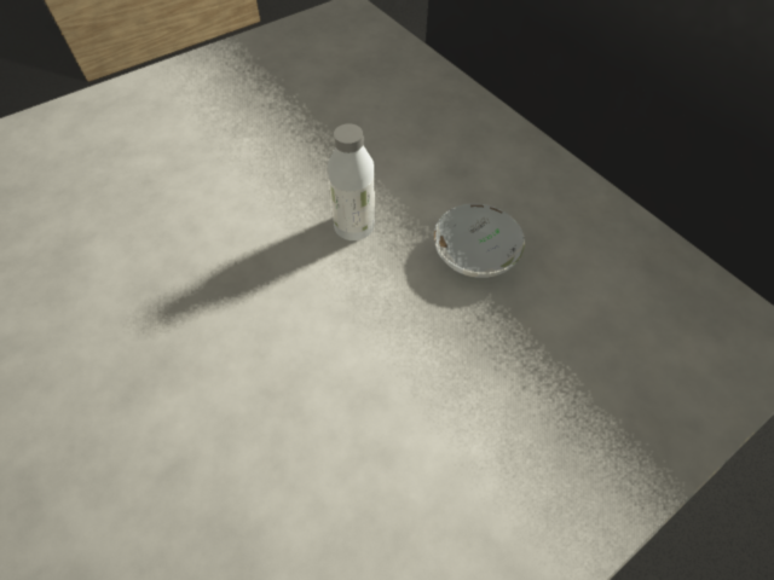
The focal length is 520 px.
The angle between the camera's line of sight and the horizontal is 57°.
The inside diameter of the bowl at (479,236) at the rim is 102 mm.
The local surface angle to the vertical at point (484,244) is 90°.
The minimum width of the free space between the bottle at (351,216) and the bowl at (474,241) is 77 mm.
